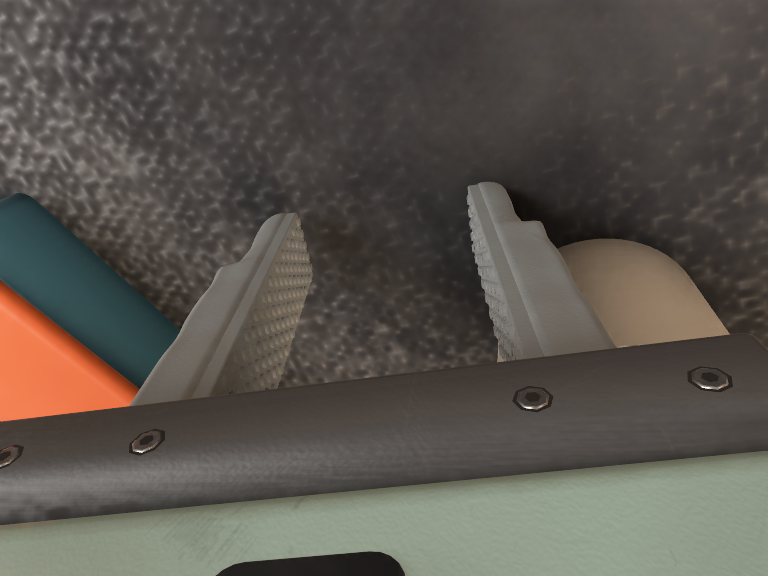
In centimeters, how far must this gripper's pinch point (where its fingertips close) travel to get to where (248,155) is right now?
5.4

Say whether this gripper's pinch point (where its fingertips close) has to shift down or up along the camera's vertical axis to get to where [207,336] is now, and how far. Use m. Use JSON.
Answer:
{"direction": "down", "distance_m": 0.029}

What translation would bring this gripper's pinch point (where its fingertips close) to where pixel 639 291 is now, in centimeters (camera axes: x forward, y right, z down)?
(-3.8, 6.7, 2.0)

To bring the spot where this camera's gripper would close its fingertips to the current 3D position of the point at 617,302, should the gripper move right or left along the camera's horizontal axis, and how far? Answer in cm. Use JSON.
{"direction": "right", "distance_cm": 5.9}

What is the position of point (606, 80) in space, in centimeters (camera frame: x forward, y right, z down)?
(15.6, 6.3, -5.9)

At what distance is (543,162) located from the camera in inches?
6.72

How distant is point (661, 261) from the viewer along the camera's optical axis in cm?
16.9

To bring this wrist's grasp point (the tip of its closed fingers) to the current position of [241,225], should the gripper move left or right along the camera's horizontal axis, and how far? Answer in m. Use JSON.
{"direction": "left", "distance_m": 0.053}

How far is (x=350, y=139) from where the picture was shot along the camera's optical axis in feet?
0.584

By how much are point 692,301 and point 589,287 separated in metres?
0.027

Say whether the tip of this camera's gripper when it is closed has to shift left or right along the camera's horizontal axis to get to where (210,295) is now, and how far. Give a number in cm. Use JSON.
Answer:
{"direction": "left", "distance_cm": 4.3}

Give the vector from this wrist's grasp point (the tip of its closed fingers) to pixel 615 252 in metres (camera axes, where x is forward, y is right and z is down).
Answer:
(-0.016, 0.070, 0.008)

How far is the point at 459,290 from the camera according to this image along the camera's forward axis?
198 mm

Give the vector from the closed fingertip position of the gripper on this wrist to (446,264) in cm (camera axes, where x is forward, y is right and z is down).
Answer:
(0.9, 2.1, 1.0)

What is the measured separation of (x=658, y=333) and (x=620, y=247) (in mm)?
50

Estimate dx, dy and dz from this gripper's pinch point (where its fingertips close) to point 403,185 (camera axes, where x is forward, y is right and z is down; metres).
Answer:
(-0.002, 0.005, -0.015)

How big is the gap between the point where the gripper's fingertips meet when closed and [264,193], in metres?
0.046

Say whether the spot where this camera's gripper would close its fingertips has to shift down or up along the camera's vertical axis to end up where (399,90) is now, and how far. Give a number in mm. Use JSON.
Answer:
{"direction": "up", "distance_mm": 41}

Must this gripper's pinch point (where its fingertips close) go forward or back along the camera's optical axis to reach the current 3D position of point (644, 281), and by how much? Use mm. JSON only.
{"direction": "back", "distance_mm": 32}

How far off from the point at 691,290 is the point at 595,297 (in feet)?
0.107
